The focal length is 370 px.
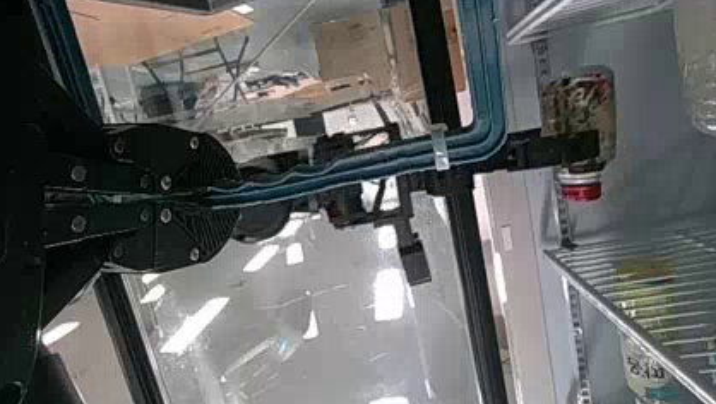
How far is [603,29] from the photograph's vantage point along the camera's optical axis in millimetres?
457

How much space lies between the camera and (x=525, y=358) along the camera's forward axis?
55.9 cm

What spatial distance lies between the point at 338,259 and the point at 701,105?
1.570 ft

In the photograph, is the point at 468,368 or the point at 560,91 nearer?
the point at 560,91

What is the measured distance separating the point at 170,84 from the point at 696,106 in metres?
0.65

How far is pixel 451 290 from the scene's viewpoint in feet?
1.94

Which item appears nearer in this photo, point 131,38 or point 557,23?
point 557,23

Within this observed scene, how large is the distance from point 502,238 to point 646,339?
0.792 ft

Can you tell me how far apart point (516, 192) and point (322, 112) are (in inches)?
12.07

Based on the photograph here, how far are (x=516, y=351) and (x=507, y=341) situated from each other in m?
0.02

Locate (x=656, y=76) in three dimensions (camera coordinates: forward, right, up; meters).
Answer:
(0.462, 0.375, 0.158)

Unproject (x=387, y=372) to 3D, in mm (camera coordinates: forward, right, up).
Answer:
(640, 52, -294)

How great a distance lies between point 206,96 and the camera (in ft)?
1.95

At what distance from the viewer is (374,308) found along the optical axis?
0.62 metres

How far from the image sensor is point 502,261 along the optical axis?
0.53 m

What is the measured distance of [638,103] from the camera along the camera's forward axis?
47.0 cm

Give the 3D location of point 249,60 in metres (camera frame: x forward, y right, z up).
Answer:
(0.575, -0.170, 0.221)

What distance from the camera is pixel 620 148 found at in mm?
482

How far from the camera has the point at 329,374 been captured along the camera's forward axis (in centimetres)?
65.5

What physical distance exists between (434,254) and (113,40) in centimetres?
61.5

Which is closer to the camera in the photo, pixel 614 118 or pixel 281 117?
pixel 614 118
